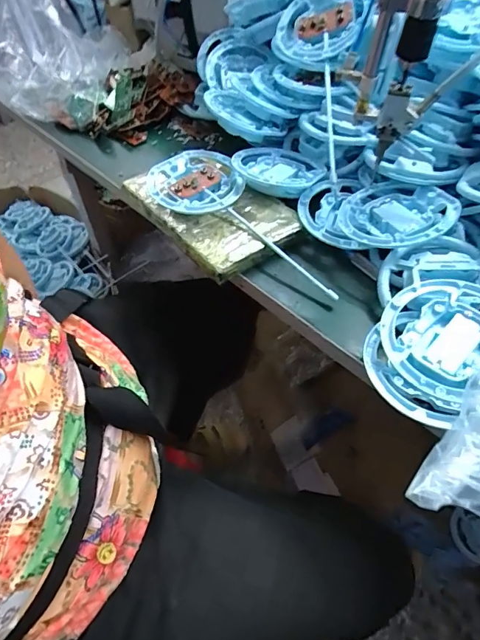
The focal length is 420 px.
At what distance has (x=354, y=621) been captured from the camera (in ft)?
1.133

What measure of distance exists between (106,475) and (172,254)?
73.9 cm

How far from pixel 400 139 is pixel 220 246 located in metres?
0.203

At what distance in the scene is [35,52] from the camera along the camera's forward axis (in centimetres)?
66.9

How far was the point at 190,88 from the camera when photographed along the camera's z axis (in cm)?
61.4

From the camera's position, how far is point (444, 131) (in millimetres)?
437

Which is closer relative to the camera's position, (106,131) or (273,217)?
(273,217)

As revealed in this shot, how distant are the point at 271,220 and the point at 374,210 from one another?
10.4 cm

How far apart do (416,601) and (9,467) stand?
0.961 metres

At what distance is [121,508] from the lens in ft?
1.033

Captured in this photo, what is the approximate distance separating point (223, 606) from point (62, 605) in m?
0.121

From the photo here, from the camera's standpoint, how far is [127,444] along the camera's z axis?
33.6 centimetres

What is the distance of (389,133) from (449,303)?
0.172m

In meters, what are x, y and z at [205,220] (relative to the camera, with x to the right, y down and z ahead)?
(-0.037, -0.106, 0.443)

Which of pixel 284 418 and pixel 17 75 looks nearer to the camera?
pixel 17 75

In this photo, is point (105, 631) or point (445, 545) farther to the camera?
point (445, 545)

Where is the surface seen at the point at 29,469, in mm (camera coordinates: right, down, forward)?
(-117, 83, 229)

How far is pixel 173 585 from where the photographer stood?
0.328m

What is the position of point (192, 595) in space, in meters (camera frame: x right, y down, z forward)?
(-0.037, 0.214, 0.326)

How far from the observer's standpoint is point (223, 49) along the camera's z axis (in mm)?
543

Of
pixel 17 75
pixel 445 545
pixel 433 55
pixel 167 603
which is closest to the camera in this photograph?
pixel 167 603

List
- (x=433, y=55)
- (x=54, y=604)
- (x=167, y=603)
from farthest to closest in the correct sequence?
(x=433, y=55) > (x=167, y=603) > (x=54, y=604)

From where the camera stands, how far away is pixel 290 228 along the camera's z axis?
0.439 m
